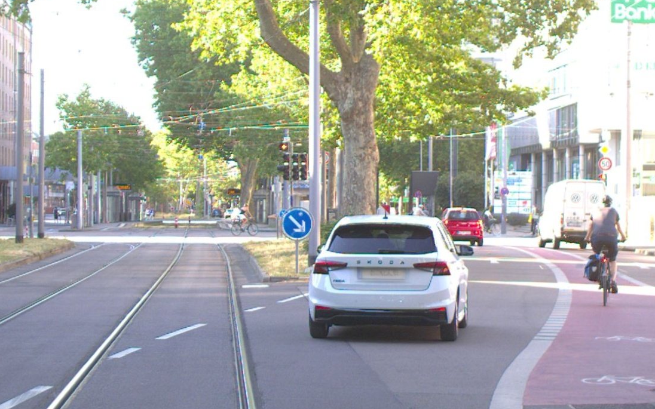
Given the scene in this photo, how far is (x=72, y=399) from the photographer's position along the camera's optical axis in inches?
636

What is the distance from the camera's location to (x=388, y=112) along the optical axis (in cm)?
5421

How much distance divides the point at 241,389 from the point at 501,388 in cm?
235

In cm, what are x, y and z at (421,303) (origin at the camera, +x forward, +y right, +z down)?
(2259, 104, 108)

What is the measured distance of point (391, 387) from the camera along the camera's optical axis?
17594 millimetres

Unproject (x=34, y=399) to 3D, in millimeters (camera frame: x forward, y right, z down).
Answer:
(15911, -2280, 1507)

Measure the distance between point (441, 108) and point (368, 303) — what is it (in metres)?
39.8

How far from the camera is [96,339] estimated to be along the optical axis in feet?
76.1

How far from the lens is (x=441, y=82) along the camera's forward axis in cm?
6019

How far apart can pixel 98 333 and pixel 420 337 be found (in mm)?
3820

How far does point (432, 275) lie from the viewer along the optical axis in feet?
74.4

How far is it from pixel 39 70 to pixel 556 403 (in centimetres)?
5259

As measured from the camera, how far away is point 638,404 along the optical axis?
16.7m

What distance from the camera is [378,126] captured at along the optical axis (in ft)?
177

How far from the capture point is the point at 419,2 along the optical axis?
45.1 m

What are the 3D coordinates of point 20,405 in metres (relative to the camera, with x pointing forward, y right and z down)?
(15.39, -2.32, 1.51)
